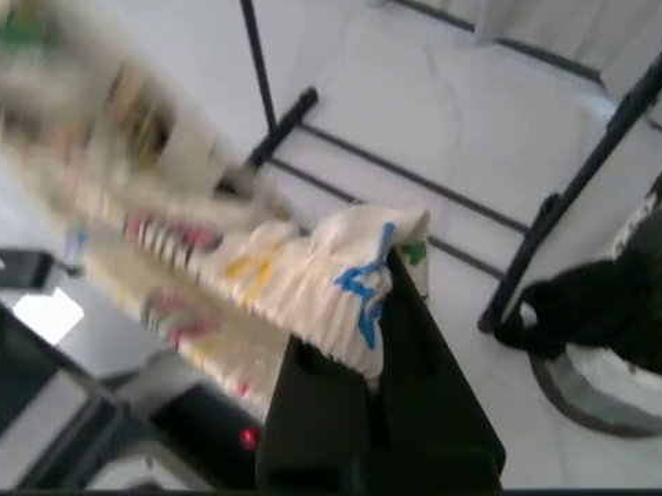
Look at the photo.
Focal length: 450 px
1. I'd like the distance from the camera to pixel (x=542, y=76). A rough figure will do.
132 cm
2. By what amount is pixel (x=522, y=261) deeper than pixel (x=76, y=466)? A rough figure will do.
54 cm
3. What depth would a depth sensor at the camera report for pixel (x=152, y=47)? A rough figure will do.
144 cm
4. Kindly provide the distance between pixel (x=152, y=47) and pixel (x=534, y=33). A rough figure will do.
118 cm
